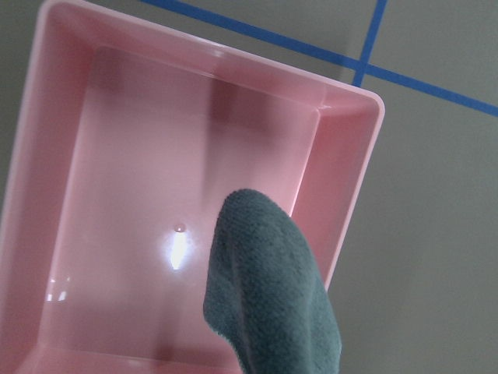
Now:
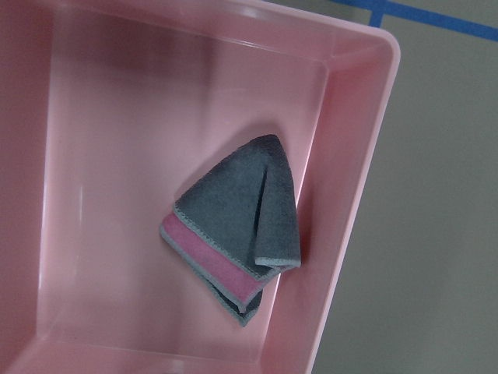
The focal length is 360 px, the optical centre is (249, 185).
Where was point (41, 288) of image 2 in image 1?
[48, 297]
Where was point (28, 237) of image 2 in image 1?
[46, 247]
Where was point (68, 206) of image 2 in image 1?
[83, 220]
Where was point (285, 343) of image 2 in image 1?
hidden
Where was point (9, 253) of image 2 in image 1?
[32, 261]
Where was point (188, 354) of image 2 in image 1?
[182, 363]
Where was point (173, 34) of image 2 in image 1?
[194, 76]
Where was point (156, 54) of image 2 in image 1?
[178, 91]
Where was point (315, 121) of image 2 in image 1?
[307, 156]
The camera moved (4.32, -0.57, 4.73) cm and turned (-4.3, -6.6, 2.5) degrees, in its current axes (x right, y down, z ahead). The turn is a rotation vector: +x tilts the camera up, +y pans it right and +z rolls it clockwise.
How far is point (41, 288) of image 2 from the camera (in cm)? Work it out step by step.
In image 1: (48, 297)
Lens distortion: small
Without the rotation = (48, 297) rotated by (4.3, 6.6, -2.5) degrees = (107, 270)
Parallax in x = 107 - 41 = 66 px
Pixels from centre = 107 - 249 = -142 px
Depth = (focal length × move right - pixels from centre × move ahead) / parallax = (360 × 4.32 - (-142) × 4.73) / 66 = (1555.2 - (-671.66)) / 66 = 2226.86 / 66 = 33.7 cm
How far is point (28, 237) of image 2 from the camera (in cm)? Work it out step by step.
In image 1: (46, 247)
Lens distortion: small
Without the rotation = (46, 247) rotated by (4.3, 6.6, -2.5) degrees = (101, 224)
Parallax in x = 101 - 28 = 73 px
Pixels from centre = 101 - 249 = -148 px
Depth = (focal length × move right - pixels from centre × move ahead) / parallax = (360 × 4.32 - (-148) × 4.73) / 73 = (1555.2 - (-700.04)) / 73 = 2255.24 / 73 = 30.9 cm
